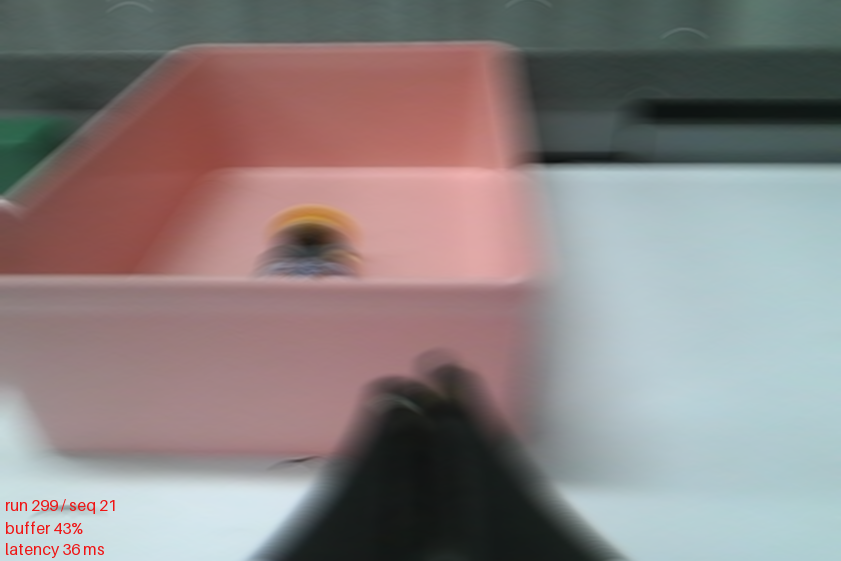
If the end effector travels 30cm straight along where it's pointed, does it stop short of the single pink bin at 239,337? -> no
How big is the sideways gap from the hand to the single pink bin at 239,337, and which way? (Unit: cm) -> left by 7.2cm
